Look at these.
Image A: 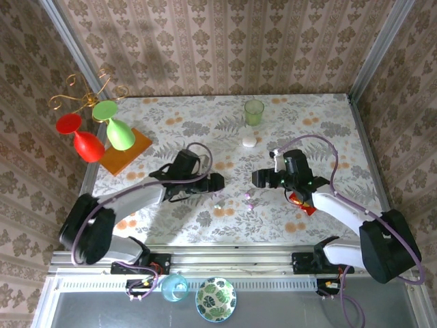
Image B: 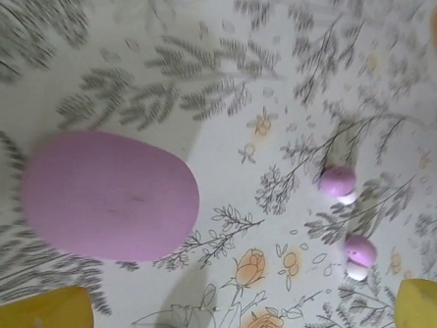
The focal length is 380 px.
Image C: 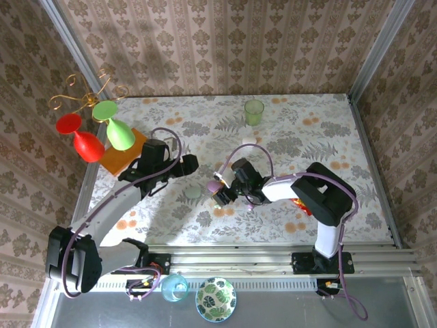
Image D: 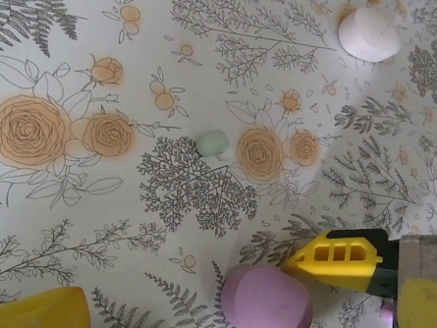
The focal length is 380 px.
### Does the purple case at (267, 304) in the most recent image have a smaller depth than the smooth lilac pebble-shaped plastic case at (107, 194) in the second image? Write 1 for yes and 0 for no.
0

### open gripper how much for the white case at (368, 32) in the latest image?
Roughly 4.8 cm.

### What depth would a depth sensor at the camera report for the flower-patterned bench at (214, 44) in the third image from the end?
Roughly 17.3 cm.

